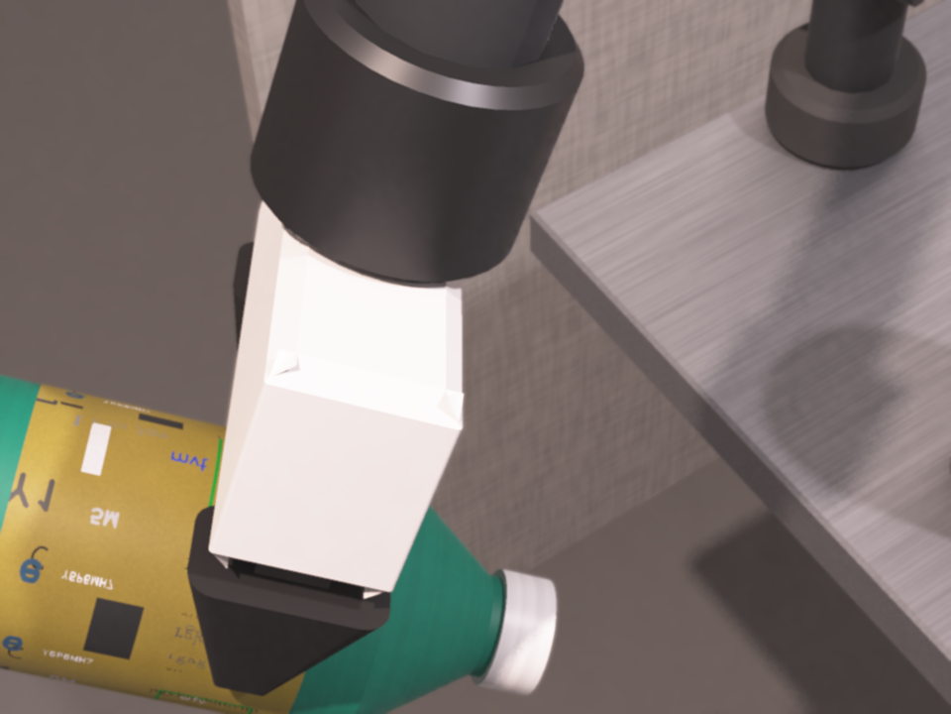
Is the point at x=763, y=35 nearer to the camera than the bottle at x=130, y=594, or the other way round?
The bottle at x=130, y=594.
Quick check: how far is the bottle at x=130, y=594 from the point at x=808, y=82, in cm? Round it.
47 cm.
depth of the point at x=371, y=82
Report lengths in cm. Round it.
33 cm.
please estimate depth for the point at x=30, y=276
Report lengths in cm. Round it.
186 cm.
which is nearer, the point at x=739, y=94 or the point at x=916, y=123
The point at x=916, y=123.
